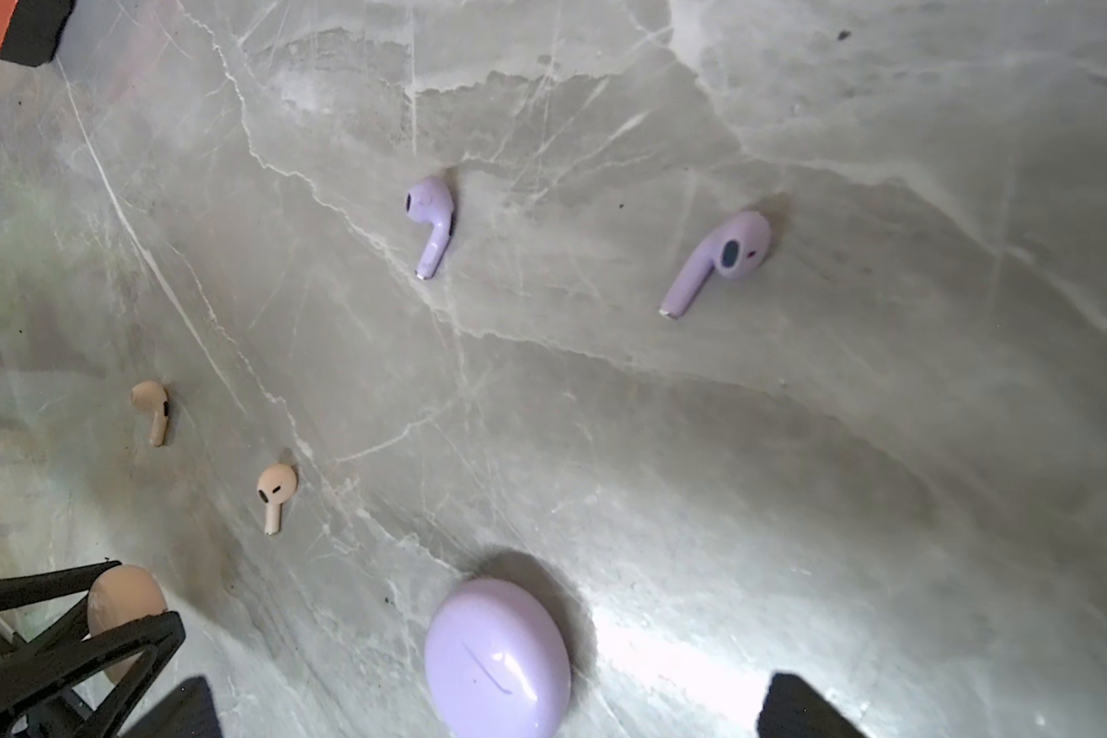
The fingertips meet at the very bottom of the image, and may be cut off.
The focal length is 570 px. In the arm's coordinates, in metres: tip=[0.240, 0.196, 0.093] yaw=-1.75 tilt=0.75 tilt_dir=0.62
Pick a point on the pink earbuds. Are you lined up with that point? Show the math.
Pink earbuds: at (152, 408)
Where the gripper would land, going straight down: (644, 583)
Offset right in the image ≈ -0.257 m
Offset up in the image ≈ 0.046 m
Image right, in the arm's axes = (cos(yaw), sin(yaw)) = (cos(-1.75), sin(-1.75)) = (-0.178, -0.984)
Image up, in the arm's axes = (-sin(yaw), cos(yaw)) = (0.984, -0.178)
Move = offset right * image right + offset up * image up = -0.257 * (-0.178, -0.984) + 0.046 * (0.984, -0.178) = (0.091, 0.245) m
New position = tip + move = (0.240, 0.196) + (0.091, 0.245) = (0.331, 0.441) m
Length of the move = sqrt(0.091^2 + 0.245^2) = 0.261 m
Lined up (within 0.02 m)? 0.261 >= 0.02, so no
